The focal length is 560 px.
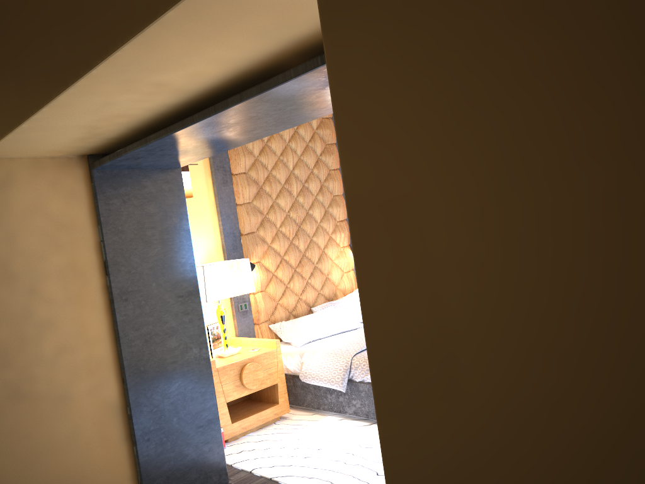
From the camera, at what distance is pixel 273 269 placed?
561 centimetres

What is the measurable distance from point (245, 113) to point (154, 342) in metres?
1.70

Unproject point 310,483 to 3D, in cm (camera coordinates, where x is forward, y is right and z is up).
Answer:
(351, -7, -144)

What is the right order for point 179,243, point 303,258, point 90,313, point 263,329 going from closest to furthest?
point 90,313 < point 179,243 < point 263,329 < point 303,258

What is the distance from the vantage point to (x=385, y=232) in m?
1.05

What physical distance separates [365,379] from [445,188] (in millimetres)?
3617

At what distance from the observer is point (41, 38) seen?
2.10 meters

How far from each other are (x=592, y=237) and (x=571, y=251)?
0.04 meters

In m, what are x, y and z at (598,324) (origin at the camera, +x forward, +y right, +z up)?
(0.80, 0.39, -0.10)

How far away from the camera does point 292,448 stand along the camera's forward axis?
163 inches

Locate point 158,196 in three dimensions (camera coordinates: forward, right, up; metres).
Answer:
(3.51, -1.03, 0.36)

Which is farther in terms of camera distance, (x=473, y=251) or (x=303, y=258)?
(x=303, y=258)

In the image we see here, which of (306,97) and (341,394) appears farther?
(341,394)

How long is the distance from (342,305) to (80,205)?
334 centimetres

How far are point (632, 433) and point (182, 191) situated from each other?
127 inches

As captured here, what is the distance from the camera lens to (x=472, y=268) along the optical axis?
0.93 m

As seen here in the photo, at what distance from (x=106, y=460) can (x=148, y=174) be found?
5.62 feet

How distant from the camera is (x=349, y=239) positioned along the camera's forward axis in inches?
253

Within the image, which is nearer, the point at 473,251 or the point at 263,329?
the point at 473,251

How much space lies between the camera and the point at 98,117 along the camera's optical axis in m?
2.45

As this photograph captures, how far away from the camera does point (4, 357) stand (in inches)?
114

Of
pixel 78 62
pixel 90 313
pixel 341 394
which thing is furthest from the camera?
pixel 341 394

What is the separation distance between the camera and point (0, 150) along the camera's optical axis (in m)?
2.80
